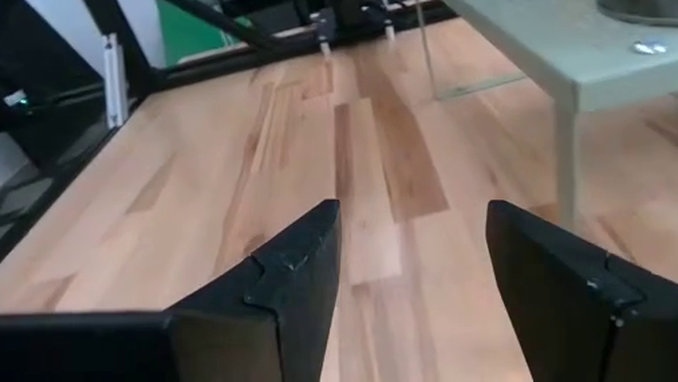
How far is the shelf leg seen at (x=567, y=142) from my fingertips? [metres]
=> 0.073
